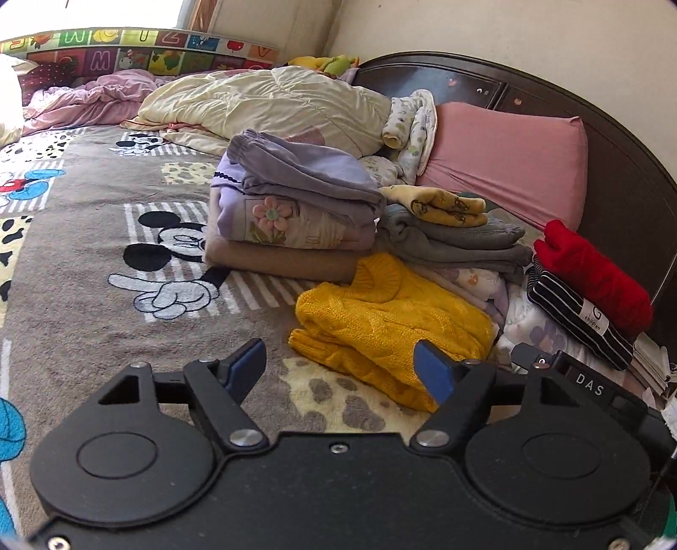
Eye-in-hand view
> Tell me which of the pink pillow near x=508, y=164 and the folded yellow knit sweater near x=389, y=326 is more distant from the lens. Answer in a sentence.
Of the two, the pink pillow near x=508, y=164 and the folded yellow knit sweater near x=389, y=326, the farther is the pink pillow.
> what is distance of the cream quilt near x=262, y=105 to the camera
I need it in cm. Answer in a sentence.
The camera depth at the cream quilt near x=262, y=105 is 73.4 centimetres.
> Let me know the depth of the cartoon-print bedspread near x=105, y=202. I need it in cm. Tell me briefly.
The cartoon-print bedspread near x=105, y=202 sits 41.2 centimetres from the camera.
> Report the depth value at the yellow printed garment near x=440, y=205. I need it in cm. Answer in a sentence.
The camera is separated from the yellow printed garment near x=440, y=205 by 40.0 centimetres.
